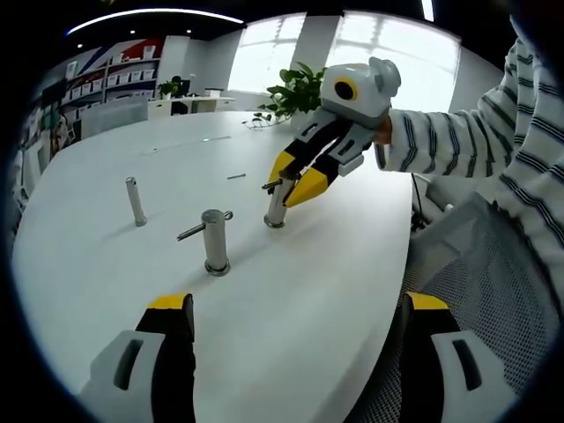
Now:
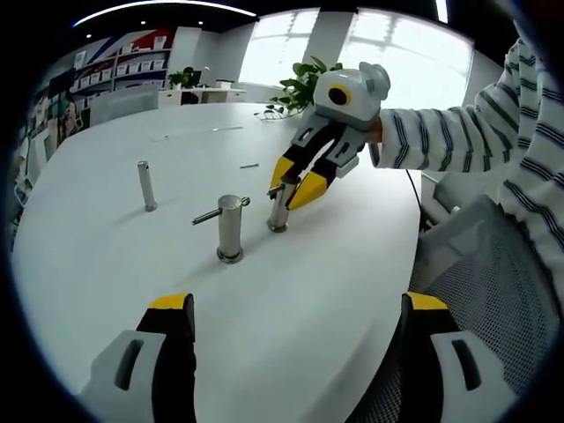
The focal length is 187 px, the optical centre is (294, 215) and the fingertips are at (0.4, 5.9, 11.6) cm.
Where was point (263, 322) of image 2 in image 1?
[255, 332]
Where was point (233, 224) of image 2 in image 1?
[218, 237]
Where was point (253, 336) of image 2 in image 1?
[246, 345]
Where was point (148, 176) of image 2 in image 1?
[136, 192]
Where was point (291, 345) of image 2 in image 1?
[286, 353]
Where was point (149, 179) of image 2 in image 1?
[137, 195]
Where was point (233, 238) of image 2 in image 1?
[219, 251]
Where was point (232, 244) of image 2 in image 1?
[219, 257]
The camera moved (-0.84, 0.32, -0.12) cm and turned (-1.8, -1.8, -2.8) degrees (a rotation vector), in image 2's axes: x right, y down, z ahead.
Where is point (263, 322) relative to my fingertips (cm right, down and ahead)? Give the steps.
Same point in image 1: (255, 332)
Lens distortion: too large to triangulate
Depth by eye ≈ 13.2 cm
Right of the camera ≈ -2.5 cm
Down from the camera ≈ 8.7 cm
From the fingertips = (right, down, depth) - fingertips = (-2.5, 8.7, 13.2) - (0.4, 5.9, 11.6) = (-2.9, 2.8, 1.6) cm
Between the fingers? no
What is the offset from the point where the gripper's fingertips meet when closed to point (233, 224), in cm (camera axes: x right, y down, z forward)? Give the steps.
Same point in image 1: (218, 237)
Lens distortion: small
Corrected for the turn = (218, 237) rotated by (1.8, 1.8, 2.8) degrees = (224, 227)
Shift in x = 224 - 233 = -9 px, too small to triangulate
Depth by eye ≈ 14.4 cm
Right of the camera = (x - centre x) × depth / focal length = (233 - 294) × 14.4 / 187 = -4.7 cm
Down from the camera = (y - centre y) × depth / focal length = (224 - 215) × 14.4 / 187 = 0.7 cm
From the fingertips = (right, down, depth) - fingertips = (-4.7, 0.7, 14.4) - (0.4, 5.9, 11.6) = (-5.1, -5.2, 2.8) cm
Between the fingers? no
